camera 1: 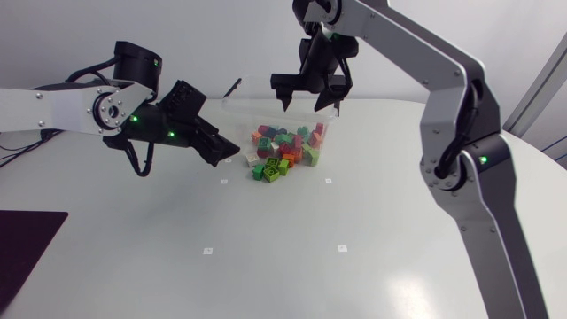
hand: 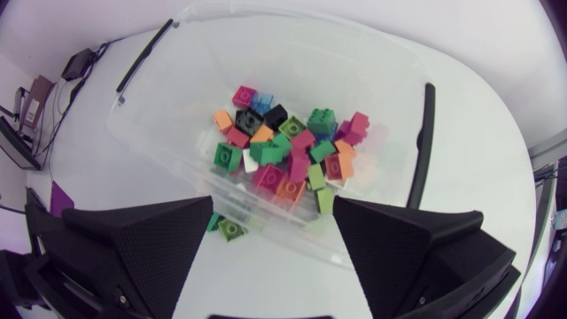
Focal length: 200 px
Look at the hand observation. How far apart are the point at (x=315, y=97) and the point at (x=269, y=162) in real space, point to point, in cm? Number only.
11.4
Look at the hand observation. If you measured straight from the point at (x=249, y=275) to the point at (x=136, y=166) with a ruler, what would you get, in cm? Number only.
29.5
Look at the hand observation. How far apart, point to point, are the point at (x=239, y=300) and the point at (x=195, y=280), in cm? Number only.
7.8
